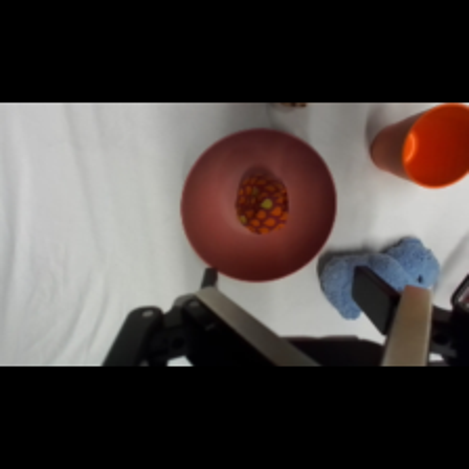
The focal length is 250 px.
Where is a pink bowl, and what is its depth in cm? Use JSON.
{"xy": [212, 227], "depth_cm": 32.1}
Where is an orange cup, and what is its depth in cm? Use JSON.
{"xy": [430, 149], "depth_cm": 29.3}
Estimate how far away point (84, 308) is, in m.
0.381
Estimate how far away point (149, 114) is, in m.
0.302
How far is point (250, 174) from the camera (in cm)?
32.0
